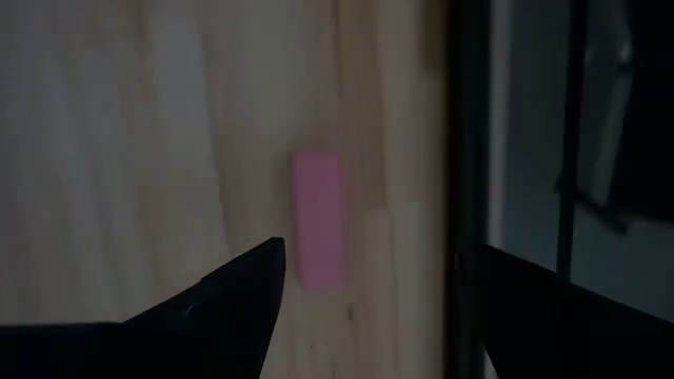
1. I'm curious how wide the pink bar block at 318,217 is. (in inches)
1.0 in
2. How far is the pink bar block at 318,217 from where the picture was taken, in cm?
17.3 cm
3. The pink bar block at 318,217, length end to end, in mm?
72 mm
